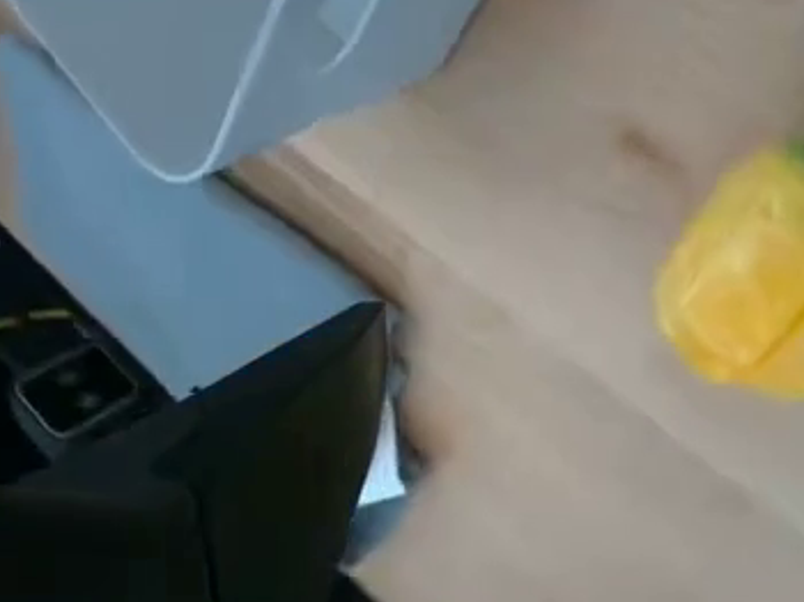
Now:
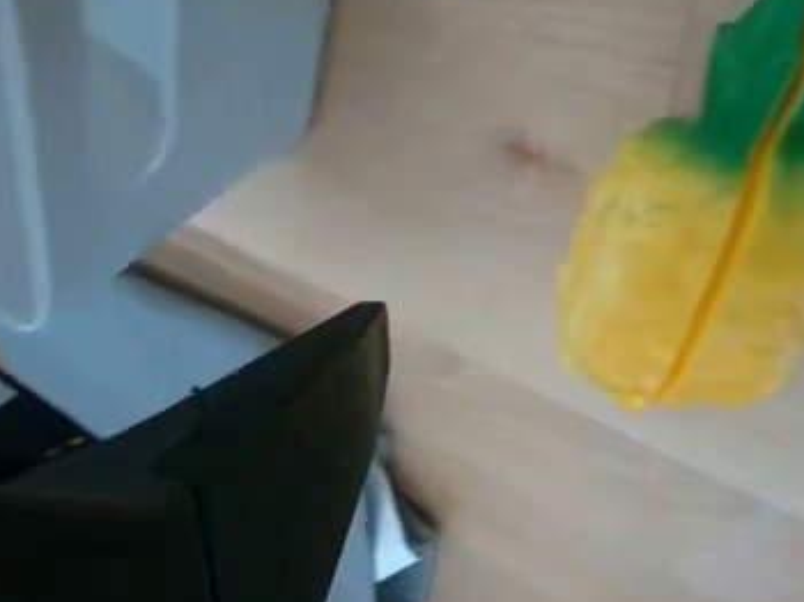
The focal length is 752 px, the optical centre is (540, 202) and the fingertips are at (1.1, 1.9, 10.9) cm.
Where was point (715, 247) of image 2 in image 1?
out of view
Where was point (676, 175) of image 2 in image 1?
out of view
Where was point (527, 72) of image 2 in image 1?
[667, 72]
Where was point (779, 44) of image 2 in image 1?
out of view
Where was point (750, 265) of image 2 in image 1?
out of view
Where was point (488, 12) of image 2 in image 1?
[646, 11]
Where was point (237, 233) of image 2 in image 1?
[329, 159]
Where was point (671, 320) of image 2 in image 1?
[782, 307]
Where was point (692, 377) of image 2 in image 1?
[783, 359]
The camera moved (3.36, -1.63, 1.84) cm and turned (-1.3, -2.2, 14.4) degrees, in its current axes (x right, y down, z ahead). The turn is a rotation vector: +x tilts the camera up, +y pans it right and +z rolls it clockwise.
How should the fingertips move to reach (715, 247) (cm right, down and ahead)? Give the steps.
Same point in image 1: out of view, so can't triangulate
Depth: about 12.2 cm
Right of the camera = (x - centre x) * depth / focal length = (715 - 540) * 12.2 / 752 = 2.8 cm
Down from the camera = (y - centre y) * depth / focal length = (247 - 202) * 12.2 / 752 = 0.7 cm
Offset = (right, down, depth) - fingertips = (2.8, 0.7, 12.2) - (1.1, 1.9, 10.9) = (1.7, -1.2, 1.3) cm
Would closing now pinch that exact spot? no
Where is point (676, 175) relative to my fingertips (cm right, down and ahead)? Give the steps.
Same point in image 1: out of view, so can't triangulate
Depth: about 12.4 cm
Right of the camera = (x - centre x) * depth / focal length = (676 - 540) * 12.4 / 752 = 2.2 cm
Down from the camera = (y - centre y) * depth / focal length = (175 - 202) * 12.4 / 752 = -0.4 cm
Offset = (right, down, depth) - fingertips = (2.2, -0.4, 12.4) - (1.1, 1.9, 10.9) = (1.1, -2.3, 1.5) cm
Would closing now pinch that exact spot? no
